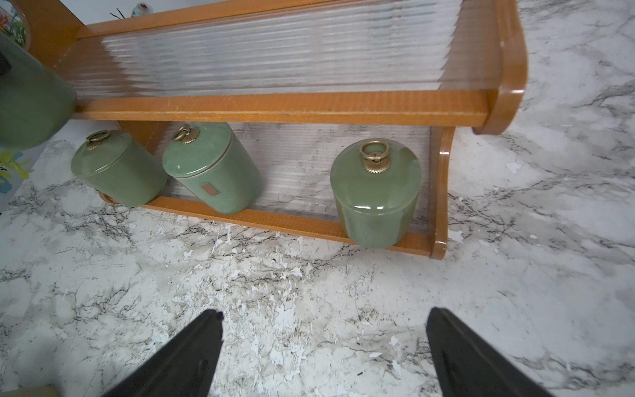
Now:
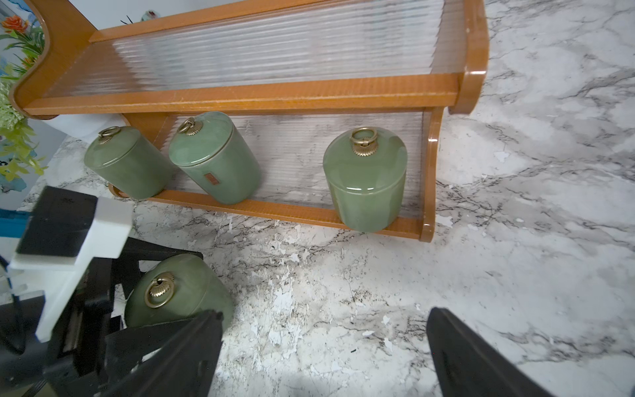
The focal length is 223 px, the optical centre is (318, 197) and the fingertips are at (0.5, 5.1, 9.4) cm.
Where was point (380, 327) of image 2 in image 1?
[388, 348]
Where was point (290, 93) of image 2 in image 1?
[298, 106]
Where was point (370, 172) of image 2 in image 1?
[381, 190]
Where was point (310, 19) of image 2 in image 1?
[312, 20]
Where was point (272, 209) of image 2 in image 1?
[273, 220]
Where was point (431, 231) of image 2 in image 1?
[444, 249]
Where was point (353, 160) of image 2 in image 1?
[363, 176]
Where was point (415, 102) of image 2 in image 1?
[438, 121]
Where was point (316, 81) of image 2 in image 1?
[326, 93]
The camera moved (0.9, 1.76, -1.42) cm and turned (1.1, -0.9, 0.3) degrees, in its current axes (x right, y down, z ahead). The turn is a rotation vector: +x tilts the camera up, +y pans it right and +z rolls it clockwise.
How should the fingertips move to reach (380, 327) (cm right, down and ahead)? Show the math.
Match in image 1: (388, 348)
Lens distortion: small
Corrected for the turn = (388, 348) rotated by (-1.1, 0.9, -0.3) degrees = (394, 355)
Parallax in y = 355 − 327 = 28 px
Pixels from centre = 355 − 197 = 158 px
Depth = (focal length × move down − pixels from centre × move ahead) ÷ parallax = (223 × 1.76 − 158 × (-1.42)) ÷ 28 = (392.48 − (-224.36)) ÷ 28 = 616.84 ÷ 28 = 22.0 cm
Right of the camera ≈ 6.1 cm
Down from the camera ≈ 12.0 cm
Offset = (right, down, depth) − fingertips = (6.1, 12.0, 22.0) − (0.5, 5.1, 9.4) = (5.6, 6.9, 12.6) cm
Between the fingers? no
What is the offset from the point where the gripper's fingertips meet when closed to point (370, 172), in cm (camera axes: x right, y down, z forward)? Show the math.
Match in image 1: (381, 190)
Lens distortion: small, but non-square pixels can throw off triangulation
Estimated depth ≈ 18.5 cm
Right of the camera ≈ 4.3 cm
Down from the camera ≈ -1.9 cm
Offset = (right, down, depth) − fingertips = (4.3, -1.9, 18.5) − (0.5, 5.1, 9.4) = (3.8, -7.0, 9.1) cm
Between the fingers? no
